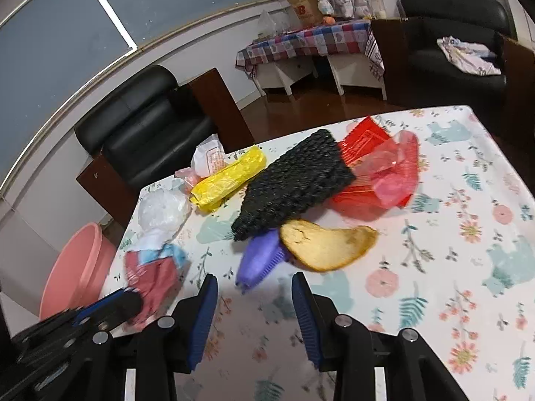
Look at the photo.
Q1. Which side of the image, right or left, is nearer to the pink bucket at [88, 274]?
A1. Left.

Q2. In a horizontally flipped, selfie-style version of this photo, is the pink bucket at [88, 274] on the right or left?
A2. Right.

